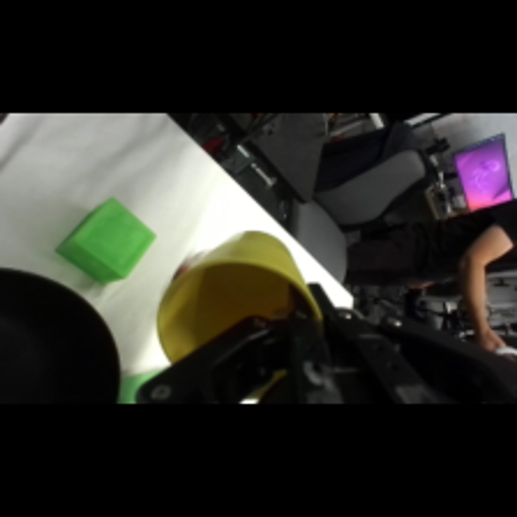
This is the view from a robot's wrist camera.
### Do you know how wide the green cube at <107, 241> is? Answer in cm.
7.4

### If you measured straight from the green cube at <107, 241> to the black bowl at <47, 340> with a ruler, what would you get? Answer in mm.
97

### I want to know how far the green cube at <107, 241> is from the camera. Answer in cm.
24.8

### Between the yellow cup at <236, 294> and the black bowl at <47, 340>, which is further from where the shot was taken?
black bowl

